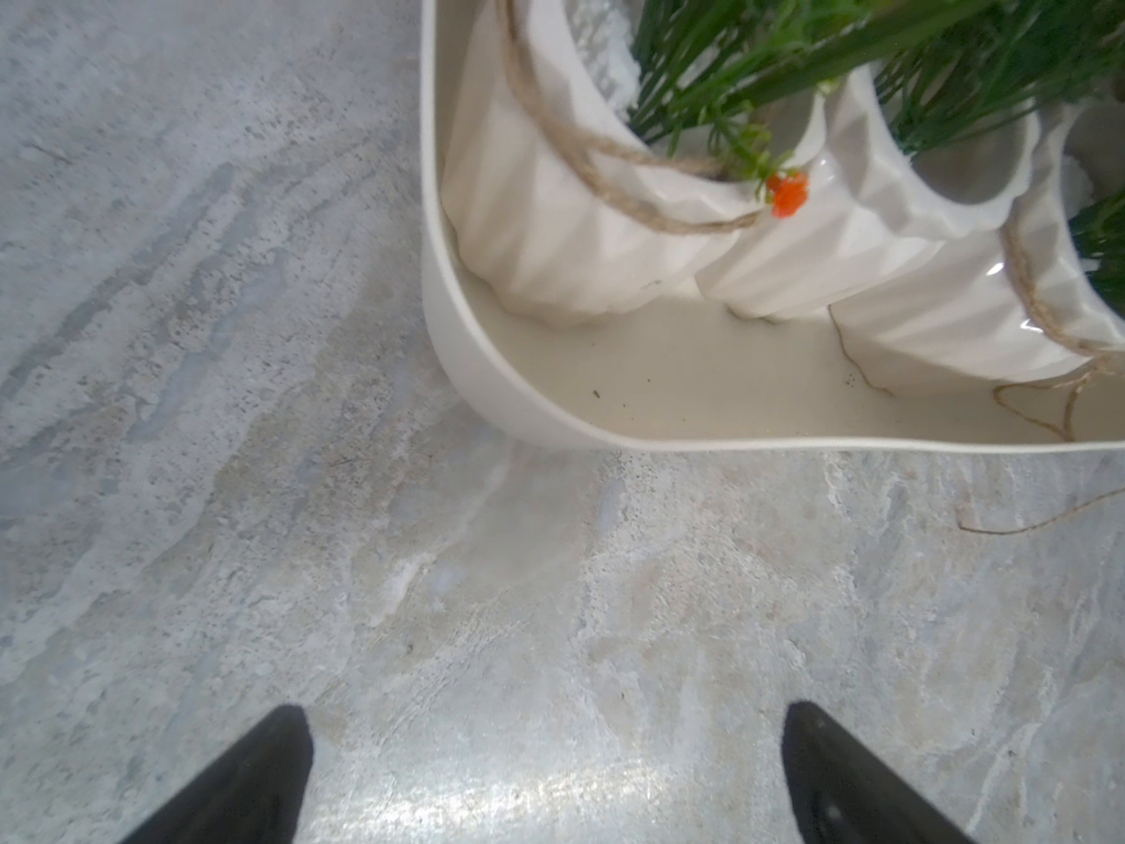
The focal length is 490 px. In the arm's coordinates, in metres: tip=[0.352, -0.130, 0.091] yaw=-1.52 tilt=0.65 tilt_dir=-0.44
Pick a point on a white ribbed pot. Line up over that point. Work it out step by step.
White ribbed pot: at (889, 205)
Spot straight below the gripper: (473, 626)
Gap right in the image ≈ 0.102 m
Gap up in the image ≈ 0.116 m
Image right, in the arm's axes = (cos(yaw), sin(yaw)) = (cos(-1.52), sin(-1.52)) = (0.051, -0.999)
Image up, in the arm's axes = (-sin(yaw), cos(yaw)) = (0.999, 0.051)
Move = gap right × image right + gap up × image up = 0.102 × (0.051, -0.999) + 0.116 × (0.999, 0.051) = (0.121, -0.096) m
Target = tip + move = (0.352, -0.130) + (0.121, -0.096) = (0.473, -0.226) m
Distance to move = √(0.121² + (-0.096)²) = 0.154 m
Lined up before moving (within 0.02 m)? 0.154 ≥ 0.02, so no
